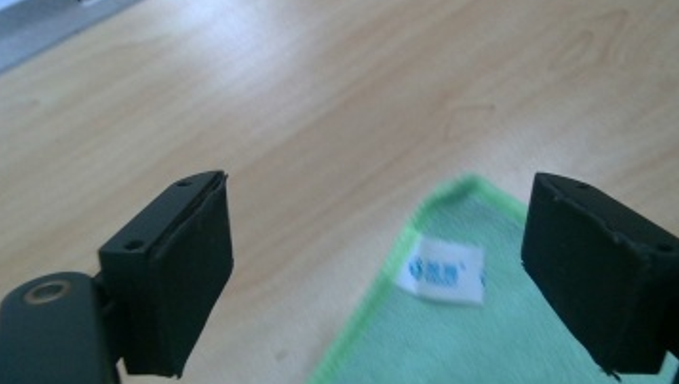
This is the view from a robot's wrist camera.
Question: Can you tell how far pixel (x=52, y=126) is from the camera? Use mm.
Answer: About 233 mm.

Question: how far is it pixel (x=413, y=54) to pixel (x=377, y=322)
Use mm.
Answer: Approximately 143 mm.

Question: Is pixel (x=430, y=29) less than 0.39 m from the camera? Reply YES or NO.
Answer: YES.

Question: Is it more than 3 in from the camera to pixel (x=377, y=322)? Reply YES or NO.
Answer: YES.

